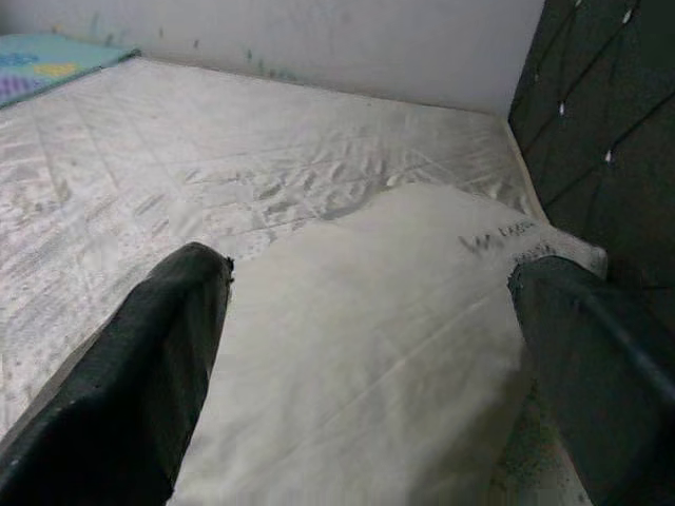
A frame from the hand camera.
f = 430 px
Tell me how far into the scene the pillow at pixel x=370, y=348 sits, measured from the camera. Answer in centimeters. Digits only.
33.0

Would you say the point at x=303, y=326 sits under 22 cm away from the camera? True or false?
false

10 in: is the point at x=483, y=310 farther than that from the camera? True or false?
true

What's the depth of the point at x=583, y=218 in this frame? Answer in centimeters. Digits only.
66.7

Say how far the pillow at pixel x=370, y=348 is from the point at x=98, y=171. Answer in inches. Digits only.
27.4

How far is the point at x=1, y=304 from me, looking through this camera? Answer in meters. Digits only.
0.522

